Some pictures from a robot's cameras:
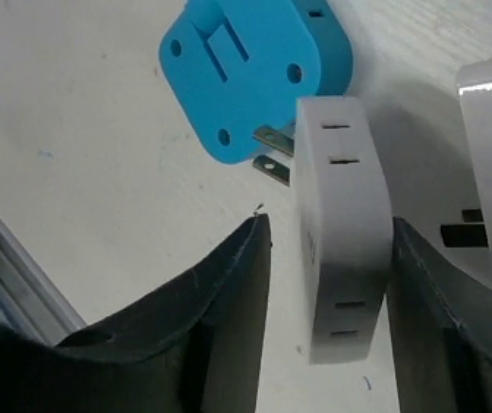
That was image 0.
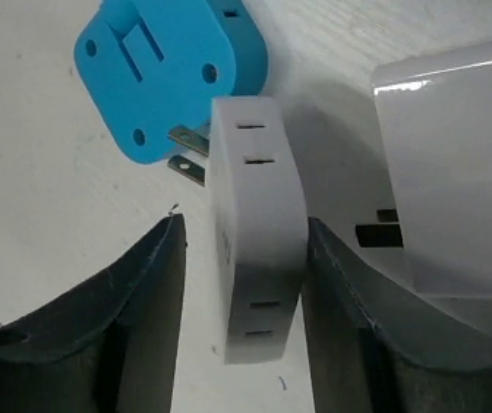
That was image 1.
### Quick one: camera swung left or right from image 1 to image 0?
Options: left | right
left

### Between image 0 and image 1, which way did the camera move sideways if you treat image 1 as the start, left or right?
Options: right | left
left

